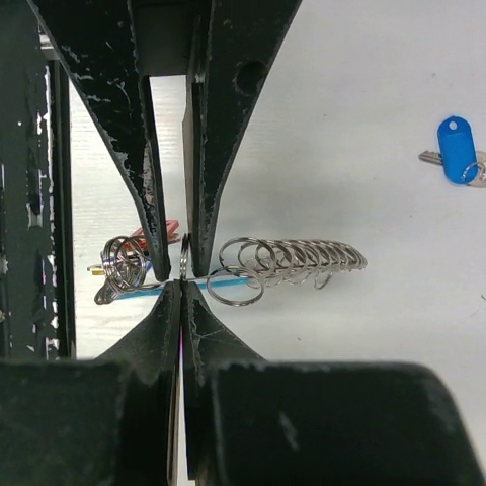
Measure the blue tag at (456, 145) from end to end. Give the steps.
Actual span ≈ 4.9 cm
Endpoints: (451, 116), (464, 183)
Span in pixels = √((464 - 451)² + (183 - 116)²) = 68 px
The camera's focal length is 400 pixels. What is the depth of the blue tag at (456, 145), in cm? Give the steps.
Distance from the camera = focal length · actual span / span in pixels = 400 · 4.9 / 68 = 28.8 cm
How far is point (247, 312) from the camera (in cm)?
29.8
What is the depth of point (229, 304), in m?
0.296
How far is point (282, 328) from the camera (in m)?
0.297
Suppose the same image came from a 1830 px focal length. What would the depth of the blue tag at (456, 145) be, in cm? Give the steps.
Distance from the camera = focal length · actual span / span in pixels = 1830 · 4.9 / 68 = 131.9 cm
